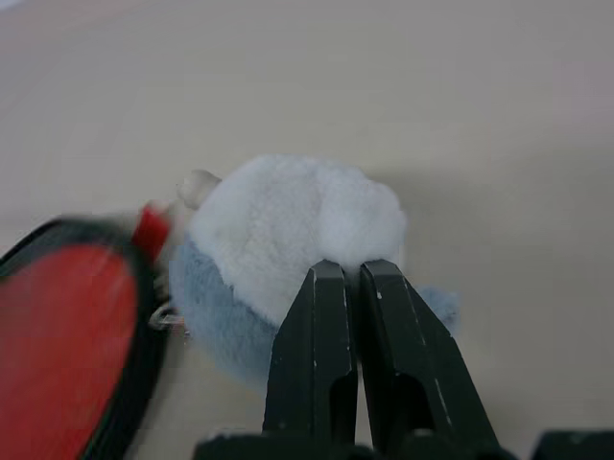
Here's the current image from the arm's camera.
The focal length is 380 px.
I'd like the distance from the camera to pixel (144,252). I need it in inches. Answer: Approximately 8.1 inches.
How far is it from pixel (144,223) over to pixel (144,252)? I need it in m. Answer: Estimated: 0.021 meters.
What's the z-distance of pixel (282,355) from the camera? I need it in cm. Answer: Somewhere near 6.4 centimeters.
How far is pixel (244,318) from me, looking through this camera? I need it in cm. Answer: Estimated at 10.3 centimeters.
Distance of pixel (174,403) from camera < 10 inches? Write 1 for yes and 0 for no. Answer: 1
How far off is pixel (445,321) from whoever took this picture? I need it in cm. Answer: The depth is 10.2 centimeters.
